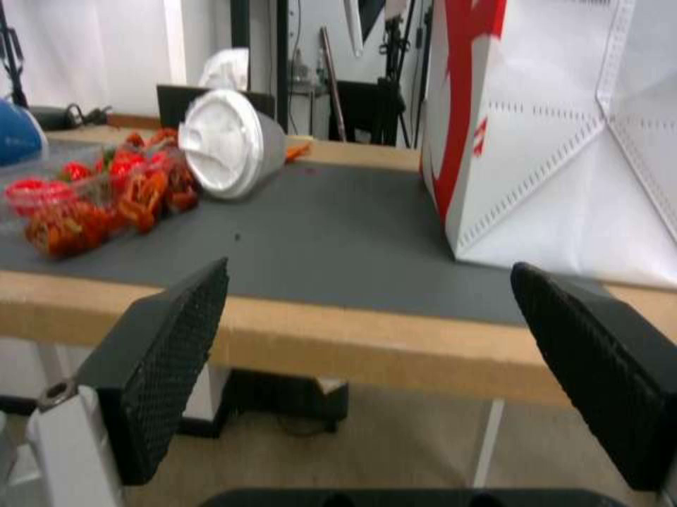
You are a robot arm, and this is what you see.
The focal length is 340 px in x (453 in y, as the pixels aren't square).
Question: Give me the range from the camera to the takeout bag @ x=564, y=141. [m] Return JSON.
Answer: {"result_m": 0.255}

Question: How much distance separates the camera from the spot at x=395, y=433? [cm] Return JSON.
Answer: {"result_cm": 117.2}

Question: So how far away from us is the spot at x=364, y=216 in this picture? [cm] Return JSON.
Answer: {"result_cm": 37.6}

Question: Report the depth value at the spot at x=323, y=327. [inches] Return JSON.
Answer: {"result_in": 8.1}

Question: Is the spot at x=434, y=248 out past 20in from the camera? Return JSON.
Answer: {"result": false}

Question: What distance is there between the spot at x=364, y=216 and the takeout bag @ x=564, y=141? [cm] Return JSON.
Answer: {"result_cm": 18.8}

